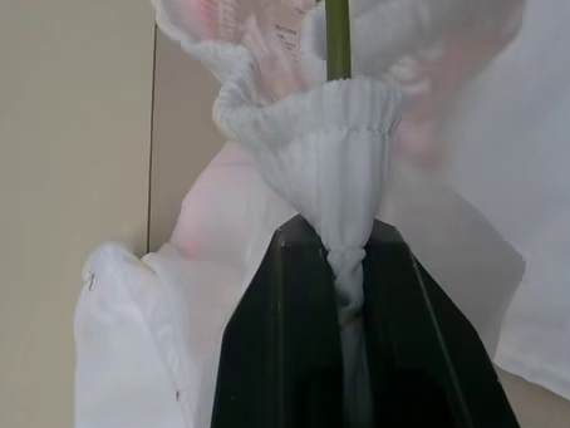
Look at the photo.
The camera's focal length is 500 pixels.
Question: What's the z-distance of the surface at (73, 319) from the camera?
[1] 28.0 cm
[2] 17.5 cm
Answer: 1

Question: How far does the surface at (334, 127) lie from the point of view of this shot?
[1] 7.0 cm
[2] 4.6 cm
Answer: 1

Question: Which would the camera see as farther away: the surface at (344, 92) or the surface at (107, 239)?
[1] the surface at (107, 239)
[2] the surface at (344, 92)
Answer: 1

Question: Is it more than 4 cm from the camera to the surface at (313, 156)?
[1] No
[2] Yes
Answer: 2

Question: Which is closer to where the photo was taken from, the surface at (501, 419) or the surface at (220, 48)?
[1] the surface at (501, 419)
[2] the surface at (220, 48)
Answer: 1

Question: Kindly provide the distance between the surface at (501, 419) and the surface at (344, 92).
[1] 2.9 cm
[2] 4.6 cm
[3] 1.8 cm
Answer: 2

